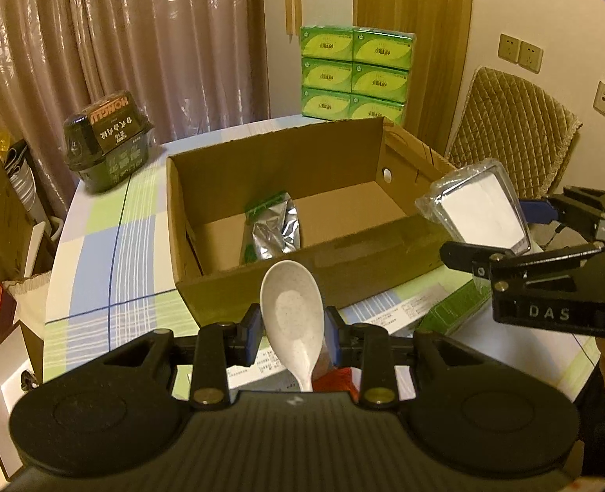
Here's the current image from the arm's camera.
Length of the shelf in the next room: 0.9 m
Which is closer to the camera if you compare the open cardboard box at (339,273) and the white speckled spoon at (289,304)?
white speckled spoon

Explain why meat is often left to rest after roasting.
Resting lets the juices settle back through the meat, so fewer run out when it is cut.

In this image, which is closer: the point at (309,89) or the checked table at (117,243)?
checked table at (117,243)

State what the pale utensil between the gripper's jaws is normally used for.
Scooping or stirring food

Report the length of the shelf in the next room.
The shelf in the next room is 0.9 m long.

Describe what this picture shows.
A black gripper holds a light speckled spoon in front of an open cardboard box on a table with a checked cloth, while another black arm on the right holds a clear-wrapped package with a white face.

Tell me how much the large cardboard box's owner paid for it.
The photo doesn't show what was paid for the box, so I can't tell.

